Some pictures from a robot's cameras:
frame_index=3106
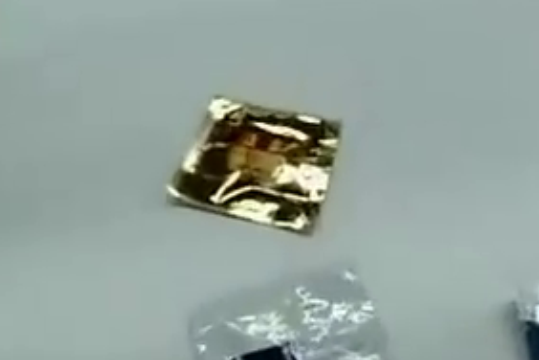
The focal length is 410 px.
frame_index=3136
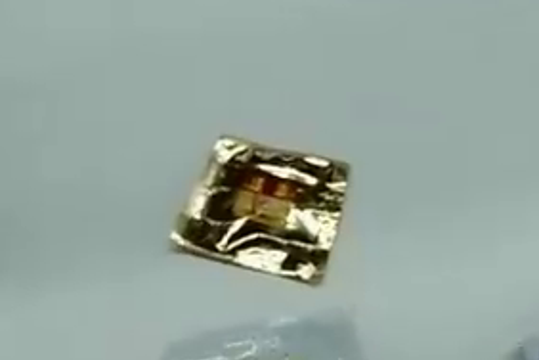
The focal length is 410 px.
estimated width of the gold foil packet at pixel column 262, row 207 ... 7 centimeters
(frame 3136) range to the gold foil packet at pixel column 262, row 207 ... 18 centimeters
